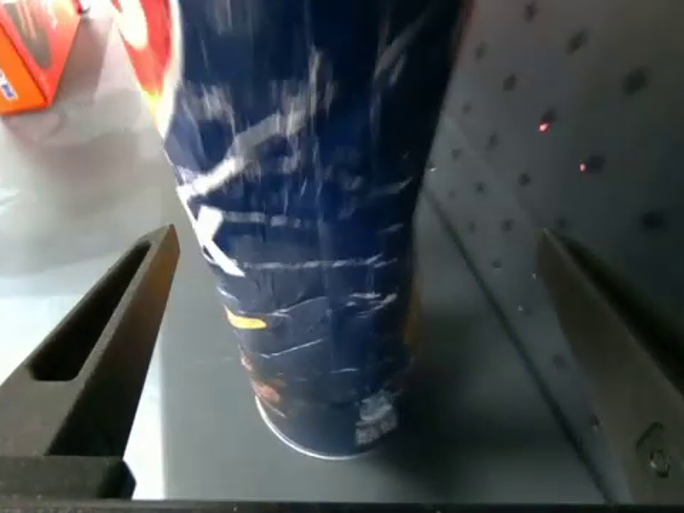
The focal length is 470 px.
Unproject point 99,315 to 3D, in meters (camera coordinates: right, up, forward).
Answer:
(-0.048, -0.012, 0.090)

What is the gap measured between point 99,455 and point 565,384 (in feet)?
0.57

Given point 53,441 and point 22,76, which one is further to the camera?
point 22,76

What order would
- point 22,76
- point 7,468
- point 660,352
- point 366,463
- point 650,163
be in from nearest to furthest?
1. point 7,468
2. point 660,352
3. point 650,163
4. point 366,463
5. point 22,76

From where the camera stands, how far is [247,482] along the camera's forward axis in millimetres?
187

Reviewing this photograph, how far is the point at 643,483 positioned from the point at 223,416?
0.542ft

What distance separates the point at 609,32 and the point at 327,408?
0.432 ft

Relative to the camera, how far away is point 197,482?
0.19 meters

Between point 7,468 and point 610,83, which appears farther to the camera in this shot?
point 610,83

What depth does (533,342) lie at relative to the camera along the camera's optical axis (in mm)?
202

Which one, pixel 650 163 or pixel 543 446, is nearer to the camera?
pixel 650 163

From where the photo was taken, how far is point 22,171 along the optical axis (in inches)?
12.85

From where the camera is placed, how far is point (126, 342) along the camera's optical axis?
0.292 ft

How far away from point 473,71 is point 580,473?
168 mm

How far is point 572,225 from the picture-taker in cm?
15.7

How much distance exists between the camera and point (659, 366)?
80 mm

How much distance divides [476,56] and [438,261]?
10.9 centimetres

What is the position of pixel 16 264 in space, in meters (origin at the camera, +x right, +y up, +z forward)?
(-0.194, -0.005, 0.269)

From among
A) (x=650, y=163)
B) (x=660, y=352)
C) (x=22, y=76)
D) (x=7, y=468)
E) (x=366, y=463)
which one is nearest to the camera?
(x=7, y=468)

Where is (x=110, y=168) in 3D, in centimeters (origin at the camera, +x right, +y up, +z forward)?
(-16.6, 6.3, 32.7)

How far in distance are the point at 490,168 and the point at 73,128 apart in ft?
1.08

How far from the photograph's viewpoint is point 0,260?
0.891 feet

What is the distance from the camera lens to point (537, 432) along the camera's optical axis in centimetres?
19.7
